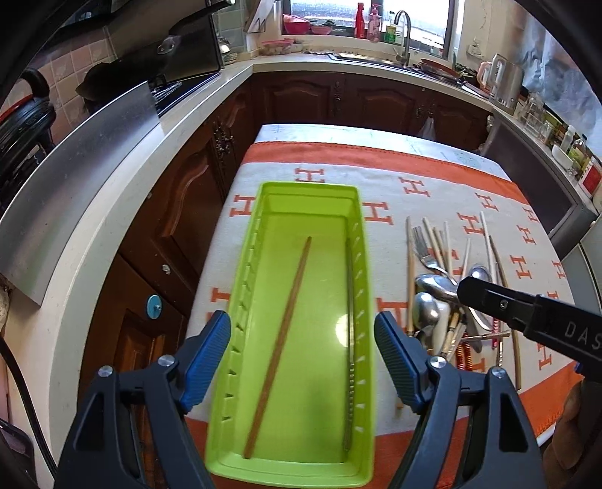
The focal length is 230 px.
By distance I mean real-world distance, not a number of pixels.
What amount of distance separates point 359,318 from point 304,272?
79 millimetres

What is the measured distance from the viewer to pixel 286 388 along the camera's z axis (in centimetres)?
18.0

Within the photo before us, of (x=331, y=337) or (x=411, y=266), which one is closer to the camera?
(x=331, y=337)

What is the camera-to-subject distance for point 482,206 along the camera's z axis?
32.4 centimetres

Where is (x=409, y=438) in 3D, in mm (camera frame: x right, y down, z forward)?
(102, 170, 146)

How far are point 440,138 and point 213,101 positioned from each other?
3.172ft

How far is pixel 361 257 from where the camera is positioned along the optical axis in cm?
21.9

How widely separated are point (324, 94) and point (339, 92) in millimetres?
61

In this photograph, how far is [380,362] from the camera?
19.4 cm

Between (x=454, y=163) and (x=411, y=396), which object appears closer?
(x=411, y=396)

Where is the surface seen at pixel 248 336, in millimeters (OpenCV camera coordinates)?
(-48, 77, 206)

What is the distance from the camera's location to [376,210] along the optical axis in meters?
0.304

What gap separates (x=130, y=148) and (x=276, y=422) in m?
0.392

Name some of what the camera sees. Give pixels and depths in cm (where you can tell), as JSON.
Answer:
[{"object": "metal chopstick", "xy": [350, 320], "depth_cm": 21.4}, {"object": "wooden chopstick", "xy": [282, 338], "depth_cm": 20.6}, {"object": "kettle", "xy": [504, 82]}, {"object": "sink tap", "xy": [407, 46]}, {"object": "pale countertop", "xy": [124, 196], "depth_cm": 19.8}, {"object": "lime-green tray", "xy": [312, 186], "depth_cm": 26.7}]

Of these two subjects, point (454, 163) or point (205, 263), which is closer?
point (205, 263)

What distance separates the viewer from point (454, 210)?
31.1cm

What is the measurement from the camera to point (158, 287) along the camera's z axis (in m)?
0.306

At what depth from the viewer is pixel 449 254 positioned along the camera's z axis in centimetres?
25.4
